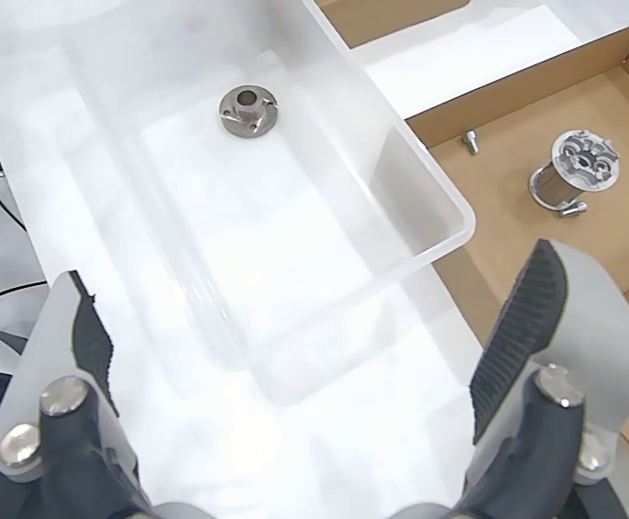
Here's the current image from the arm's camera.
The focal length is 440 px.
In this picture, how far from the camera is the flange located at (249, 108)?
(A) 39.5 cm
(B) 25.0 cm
A
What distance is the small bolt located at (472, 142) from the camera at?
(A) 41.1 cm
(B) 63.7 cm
A
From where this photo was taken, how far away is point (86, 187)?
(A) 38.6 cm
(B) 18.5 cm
A
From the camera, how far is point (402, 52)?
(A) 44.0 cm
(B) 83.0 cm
A
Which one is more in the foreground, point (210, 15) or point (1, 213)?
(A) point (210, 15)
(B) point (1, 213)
A
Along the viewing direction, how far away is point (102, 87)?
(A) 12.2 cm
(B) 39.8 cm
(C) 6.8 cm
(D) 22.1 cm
B
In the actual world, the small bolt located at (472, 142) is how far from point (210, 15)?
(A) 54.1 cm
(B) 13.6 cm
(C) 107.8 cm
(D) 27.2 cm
D
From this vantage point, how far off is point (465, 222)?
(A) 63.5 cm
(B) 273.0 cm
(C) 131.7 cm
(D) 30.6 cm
D
